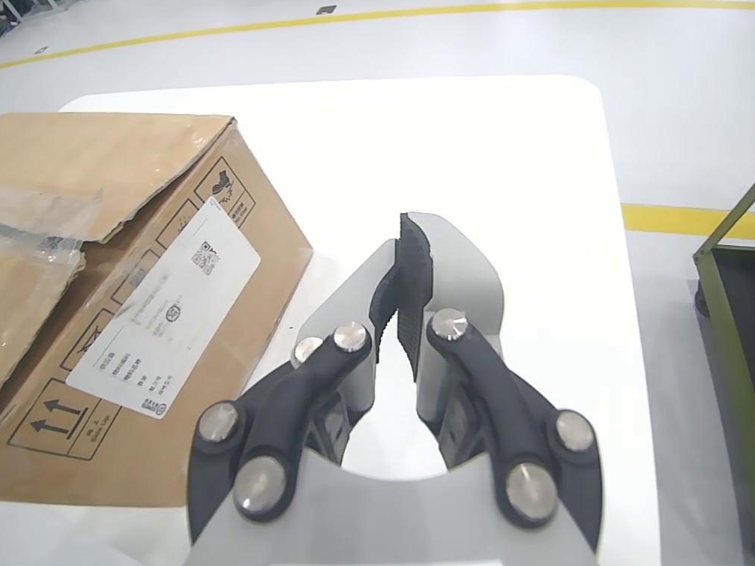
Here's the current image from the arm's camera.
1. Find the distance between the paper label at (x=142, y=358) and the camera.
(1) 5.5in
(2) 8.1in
2
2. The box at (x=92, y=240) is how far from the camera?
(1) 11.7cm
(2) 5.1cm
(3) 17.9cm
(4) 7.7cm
3
